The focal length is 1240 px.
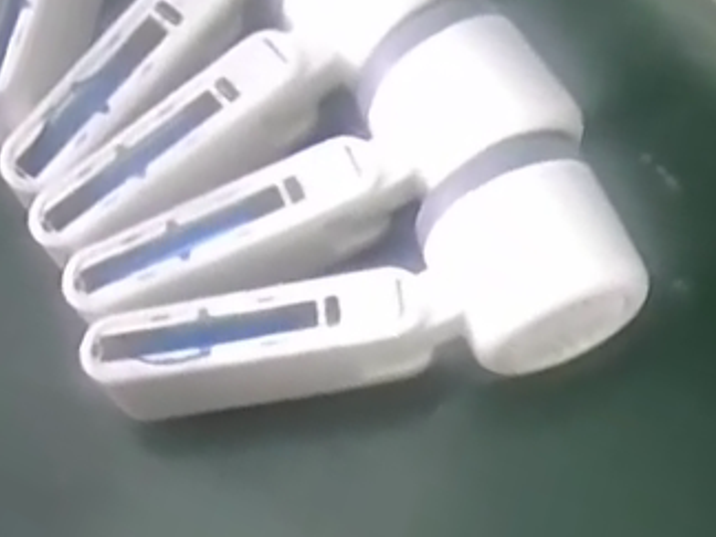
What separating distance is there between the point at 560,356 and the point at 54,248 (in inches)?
6.32

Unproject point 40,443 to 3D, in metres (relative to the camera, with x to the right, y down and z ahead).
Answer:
(-0.101, 0.056, 0.396)

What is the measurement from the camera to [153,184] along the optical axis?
0.392 meters

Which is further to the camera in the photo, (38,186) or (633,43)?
(633,43)

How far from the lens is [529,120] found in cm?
37.9

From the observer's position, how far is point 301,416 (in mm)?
408

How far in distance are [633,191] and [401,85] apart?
0.089 metres

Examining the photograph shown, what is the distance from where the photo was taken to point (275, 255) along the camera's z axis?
1.265 feet

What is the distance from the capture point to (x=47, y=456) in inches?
15.57

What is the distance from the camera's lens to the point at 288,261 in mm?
389

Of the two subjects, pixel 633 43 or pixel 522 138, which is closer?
pixel 522 138

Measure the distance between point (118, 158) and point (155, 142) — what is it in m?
0.013

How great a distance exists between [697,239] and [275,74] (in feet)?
0.489

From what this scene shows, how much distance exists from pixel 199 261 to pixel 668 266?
0.153 metres

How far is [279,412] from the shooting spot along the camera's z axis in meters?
0.408

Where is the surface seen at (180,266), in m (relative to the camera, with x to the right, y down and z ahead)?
(-0.053, 0.000, 0.376)

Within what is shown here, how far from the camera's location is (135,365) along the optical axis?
1.191ft

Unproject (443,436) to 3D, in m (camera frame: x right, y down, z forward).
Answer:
(0.028, 0.055, 0.403)

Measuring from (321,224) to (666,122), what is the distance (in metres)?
0.130

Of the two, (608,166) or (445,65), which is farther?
(608,166)

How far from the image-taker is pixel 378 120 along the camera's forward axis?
400mm
